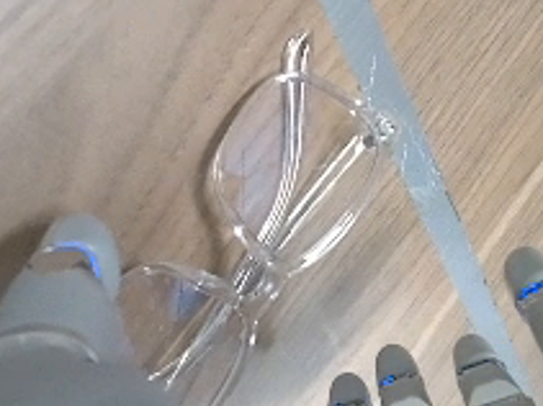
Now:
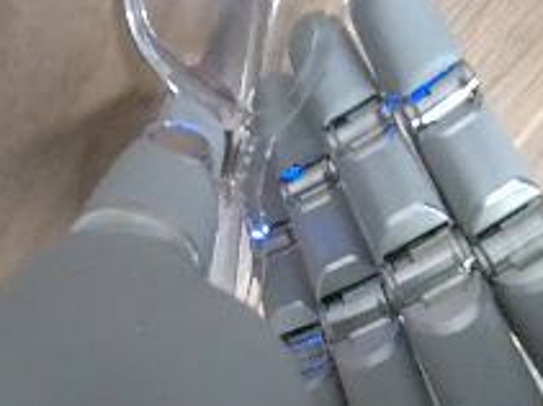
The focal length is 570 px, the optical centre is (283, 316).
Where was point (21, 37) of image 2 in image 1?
out of view
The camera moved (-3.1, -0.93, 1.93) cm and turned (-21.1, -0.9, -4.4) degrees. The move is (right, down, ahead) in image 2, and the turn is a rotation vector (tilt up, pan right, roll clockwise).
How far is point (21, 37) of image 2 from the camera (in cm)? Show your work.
In image 1: out of view, so can't triangulate
Depth ~ 11.8 cm
